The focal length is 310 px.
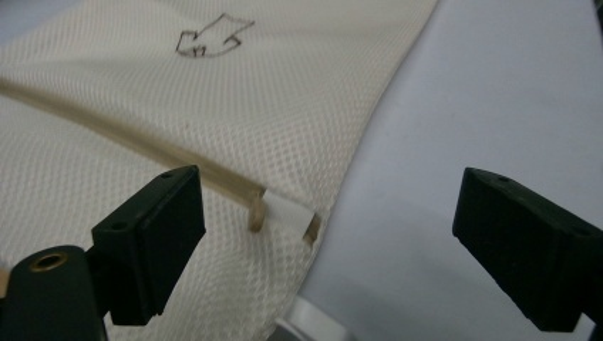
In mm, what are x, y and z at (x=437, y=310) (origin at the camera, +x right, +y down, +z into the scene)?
(57, 58, 127)

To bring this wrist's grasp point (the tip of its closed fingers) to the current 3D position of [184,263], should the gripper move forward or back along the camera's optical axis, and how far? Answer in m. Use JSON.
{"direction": "back", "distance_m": 0.030}

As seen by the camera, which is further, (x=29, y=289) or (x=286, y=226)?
(x=286, y=226)

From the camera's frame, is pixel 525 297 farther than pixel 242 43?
No

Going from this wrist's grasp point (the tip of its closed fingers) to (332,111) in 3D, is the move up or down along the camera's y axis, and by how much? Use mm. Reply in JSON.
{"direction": "up", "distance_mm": 43}

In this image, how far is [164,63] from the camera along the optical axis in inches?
8.96

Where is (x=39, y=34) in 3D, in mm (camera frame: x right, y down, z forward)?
(-223, -116, 262)

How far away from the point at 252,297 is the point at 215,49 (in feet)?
0.631

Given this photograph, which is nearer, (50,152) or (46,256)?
(46,256)

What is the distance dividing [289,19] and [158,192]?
0.230 m

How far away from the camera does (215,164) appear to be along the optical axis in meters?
0.160

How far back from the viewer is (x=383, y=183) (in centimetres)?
16.4

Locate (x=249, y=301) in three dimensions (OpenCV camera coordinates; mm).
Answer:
(-20, 52, 122)

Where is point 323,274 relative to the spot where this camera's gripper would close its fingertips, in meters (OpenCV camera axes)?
(0.001, 0.040, 0.026)

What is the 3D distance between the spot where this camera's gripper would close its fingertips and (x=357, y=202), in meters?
0.051

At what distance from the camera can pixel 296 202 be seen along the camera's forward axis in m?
0.143

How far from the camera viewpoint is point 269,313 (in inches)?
4.68

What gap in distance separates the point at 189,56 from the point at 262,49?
55 mm

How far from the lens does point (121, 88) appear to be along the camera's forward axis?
207mm

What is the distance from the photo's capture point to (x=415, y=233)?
0.485 ft

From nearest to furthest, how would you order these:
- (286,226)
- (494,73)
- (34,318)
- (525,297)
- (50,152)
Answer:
1. (34,318)
2. (525,297)
3. (286,226)
4. (50,152)
5. (494,73)

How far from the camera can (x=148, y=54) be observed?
0.770 ft

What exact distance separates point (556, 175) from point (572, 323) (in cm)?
12.6

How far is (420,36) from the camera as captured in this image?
24.0 centimetres

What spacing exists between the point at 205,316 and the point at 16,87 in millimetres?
232

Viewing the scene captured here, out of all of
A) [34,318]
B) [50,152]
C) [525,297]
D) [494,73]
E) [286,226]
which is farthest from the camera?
[494,73]

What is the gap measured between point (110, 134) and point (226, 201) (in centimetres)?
9.5
